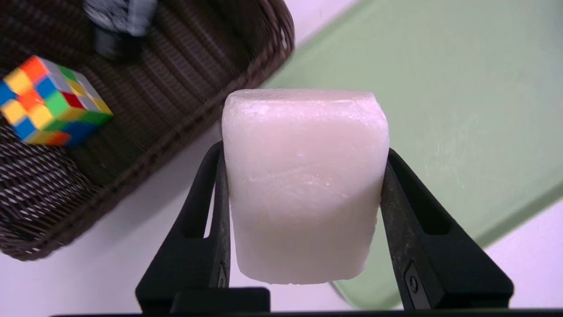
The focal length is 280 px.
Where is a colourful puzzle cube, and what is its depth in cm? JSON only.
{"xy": [55, 110], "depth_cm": 25.0}
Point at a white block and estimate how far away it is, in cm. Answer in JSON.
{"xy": [305, 135], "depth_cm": 10.3}
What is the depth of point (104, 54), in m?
0.270
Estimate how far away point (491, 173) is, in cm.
27.9
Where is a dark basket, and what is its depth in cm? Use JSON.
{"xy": [220, 43], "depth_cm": 29.9}
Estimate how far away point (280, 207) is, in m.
0.114
